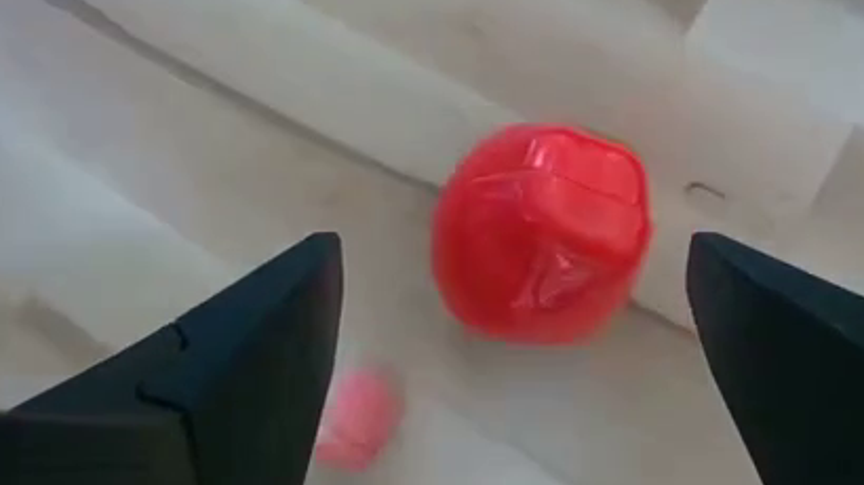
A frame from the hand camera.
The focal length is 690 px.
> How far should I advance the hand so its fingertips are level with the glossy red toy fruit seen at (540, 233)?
Approx. 4.7 cm
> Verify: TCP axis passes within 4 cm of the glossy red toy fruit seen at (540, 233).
Yep
